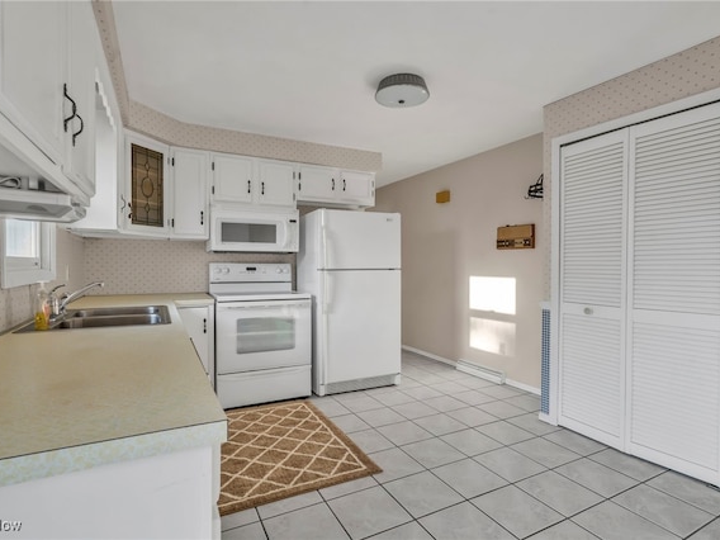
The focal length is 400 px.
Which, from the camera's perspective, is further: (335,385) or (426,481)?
(335,385)

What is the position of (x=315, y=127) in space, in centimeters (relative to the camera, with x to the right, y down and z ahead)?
(-40, -126, 352)

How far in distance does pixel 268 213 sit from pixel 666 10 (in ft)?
9.99

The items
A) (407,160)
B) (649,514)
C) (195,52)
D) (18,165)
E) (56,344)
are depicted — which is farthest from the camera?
(407,160)

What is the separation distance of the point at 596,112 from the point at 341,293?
2.40m

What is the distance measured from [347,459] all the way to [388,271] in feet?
6.24

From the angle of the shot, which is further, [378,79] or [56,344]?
[378,79]

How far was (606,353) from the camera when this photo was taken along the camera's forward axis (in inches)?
106

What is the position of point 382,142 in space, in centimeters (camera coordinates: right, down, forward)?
(22, -126, 396)

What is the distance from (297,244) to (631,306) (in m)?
2.71

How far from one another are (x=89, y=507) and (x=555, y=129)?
336cm

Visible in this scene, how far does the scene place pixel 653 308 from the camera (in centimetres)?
244

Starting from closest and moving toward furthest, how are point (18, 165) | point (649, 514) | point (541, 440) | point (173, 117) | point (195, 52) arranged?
1. point (18, 165)
2. point (649, 514)
3. point (195, 52)
4. point (541, 440)
5. point (173, 117)

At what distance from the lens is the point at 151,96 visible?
9.49 feet

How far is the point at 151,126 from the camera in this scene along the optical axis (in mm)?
3111

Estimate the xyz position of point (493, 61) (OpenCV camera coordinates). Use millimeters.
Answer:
(802, -1252, 2414)

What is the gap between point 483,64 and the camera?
2.44 m

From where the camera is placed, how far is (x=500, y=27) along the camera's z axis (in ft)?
6.81

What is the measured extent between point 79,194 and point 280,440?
208 centimetres

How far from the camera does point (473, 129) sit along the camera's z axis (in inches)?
142

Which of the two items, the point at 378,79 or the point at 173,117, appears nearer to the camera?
the point at 378,79

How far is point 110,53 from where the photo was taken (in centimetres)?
205

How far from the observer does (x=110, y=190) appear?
2.47m
